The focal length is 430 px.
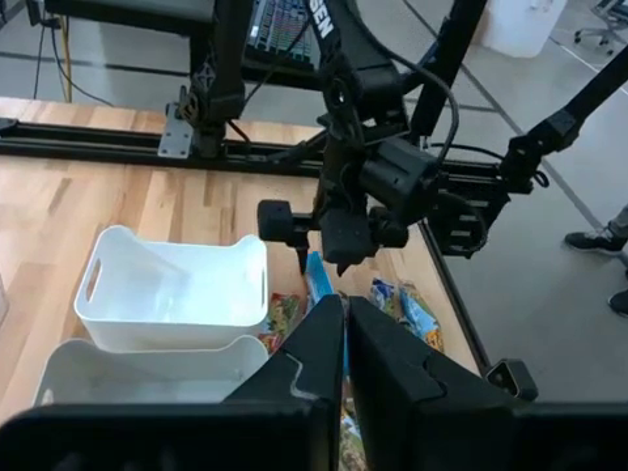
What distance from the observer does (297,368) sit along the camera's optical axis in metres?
0.07

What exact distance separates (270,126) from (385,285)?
0.44m

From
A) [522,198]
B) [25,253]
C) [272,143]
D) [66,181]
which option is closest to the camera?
[25,253]

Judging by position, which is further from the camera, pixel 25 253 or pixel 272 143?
pixel 272 143

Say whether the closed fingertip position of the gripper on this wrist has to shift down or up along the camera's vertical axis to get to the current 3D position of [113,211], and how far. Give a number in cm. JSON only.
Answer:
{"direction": "up", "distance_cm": 5.6}

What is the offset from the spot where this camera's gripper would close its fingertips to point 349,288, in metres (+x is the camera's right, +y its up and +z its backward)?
(0.042, -0.054, -0.485)

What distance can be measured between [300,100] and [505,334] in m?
1.69

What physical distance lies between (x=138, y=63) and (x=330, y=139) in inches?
109.75

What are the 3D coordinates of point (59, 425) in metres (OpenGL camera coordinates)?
(-0.021, -0.016, -0.034)

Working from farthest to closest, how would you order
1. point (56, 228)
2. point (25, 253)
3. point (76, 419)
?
point (56, 228) → point (25, 253) → point (76, 419)

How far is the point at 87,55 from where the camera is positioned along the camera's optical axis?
2.71 metres

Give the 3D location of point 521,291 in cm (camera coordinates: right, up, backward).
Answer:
(90.9, -24.4, -186.6)

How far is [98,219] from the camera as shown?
1.985 feet

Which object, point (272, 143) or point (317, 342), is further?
point (272, 143)

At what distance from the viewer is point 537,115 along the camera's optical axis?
3113 millimetres

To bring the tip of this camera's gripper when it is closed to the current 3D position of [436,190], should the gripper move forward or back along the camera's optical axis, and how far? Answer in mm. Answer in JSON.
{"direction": "forward", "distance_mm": 317}

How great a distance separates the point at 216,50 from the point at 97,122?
1.061 feet

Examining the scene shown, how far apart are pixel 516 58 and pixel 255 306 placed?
170.53 inches

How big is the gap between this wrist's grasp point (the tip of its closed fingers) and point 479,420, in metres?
0.07

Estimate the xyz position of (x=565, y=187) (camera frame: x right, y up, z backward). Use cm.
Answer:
(151.1, 28.6, -255.9)

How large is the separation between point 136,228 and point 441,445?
24.40 inches

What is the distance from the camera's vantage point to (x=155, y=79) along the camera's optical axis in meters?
2.64

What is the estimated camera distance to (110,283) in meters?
0.49

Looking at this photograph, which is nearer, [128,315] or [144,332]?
[144,332]

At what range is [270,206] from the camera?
0.51 m

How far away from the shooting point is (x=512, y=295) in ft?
6.04

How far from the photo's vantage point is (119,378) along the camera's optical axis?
42.2cm
